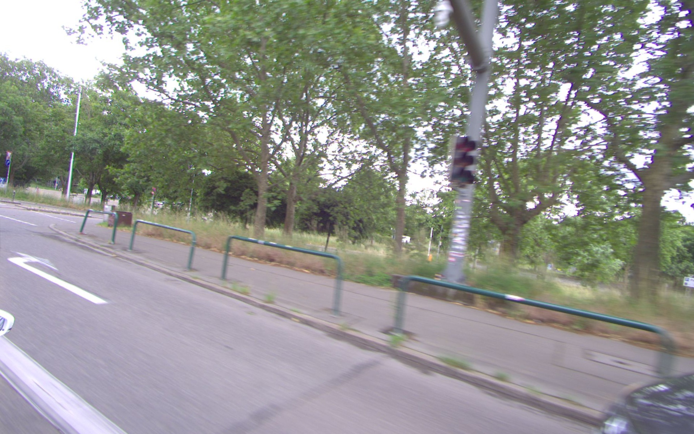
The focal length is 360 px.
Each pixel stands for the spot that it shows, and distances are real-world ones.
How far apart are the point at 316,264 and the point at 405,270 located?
2.47m

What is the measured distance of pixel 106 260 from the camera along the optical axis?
27.7 ft

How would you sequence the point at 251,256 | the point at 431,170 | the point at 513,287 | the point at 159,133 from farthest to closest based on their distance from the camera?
the point at 431,170 > the point at 159,133 > the point at 251,256 > the point at 513,287

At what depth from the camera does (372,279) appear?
899 cm

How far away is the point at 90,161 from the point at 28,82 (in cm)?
2372

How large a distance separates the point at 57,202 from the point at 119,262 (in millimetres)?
35940

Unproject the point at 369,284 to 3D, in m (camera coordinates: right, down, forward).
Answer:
(0.53, 1.37, 8.91)

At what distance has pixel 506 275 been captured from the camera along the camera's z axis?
9.20 m

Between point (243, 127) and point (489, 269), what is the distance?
8135 millimetres

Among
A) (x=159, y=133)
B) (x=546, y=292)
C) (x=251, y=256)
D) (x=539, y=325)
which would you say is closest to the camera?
(x=539, y=325)

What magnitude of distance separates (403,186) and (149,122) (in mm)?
12000

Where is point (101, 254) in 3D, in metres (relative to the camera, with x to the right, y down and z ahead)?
(-6.43, 0.69, 9.27)

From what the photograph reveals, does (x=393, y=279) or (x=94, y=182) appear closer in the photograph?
(x=393, y=279)

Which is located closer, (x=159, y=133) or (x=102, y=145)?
(x=159, y=133)

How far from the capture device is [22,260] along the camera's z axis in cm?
715

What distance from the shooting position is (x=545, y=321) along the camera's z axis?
7.02 metres

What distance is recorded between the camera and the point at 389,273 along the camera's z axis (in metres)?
10.2

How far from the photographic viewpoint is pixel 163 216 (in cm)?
1617

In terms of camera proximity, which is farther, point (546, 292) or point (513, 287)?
point (513, 287)

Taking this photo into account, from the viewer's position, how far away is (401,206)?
12044 mm

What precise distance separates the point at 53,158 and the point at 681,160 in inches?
2026

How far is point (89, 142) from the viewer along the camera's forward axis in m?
32.3

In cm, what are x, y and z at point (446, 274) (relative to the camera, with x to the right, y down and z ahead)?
(233, 108, 848)
